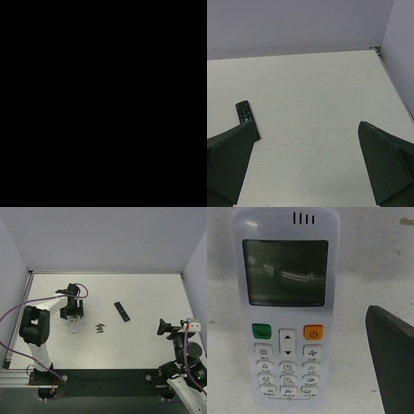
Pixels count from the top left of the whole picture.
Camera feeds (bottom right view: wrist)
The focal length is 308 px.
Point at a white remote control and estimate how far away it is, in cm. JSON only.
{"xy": [286, 310], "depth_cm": 14.9}
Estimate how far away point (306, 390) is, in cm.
18.4
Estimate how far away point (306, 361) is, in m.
0.171
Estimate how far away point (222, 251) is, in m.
0.156
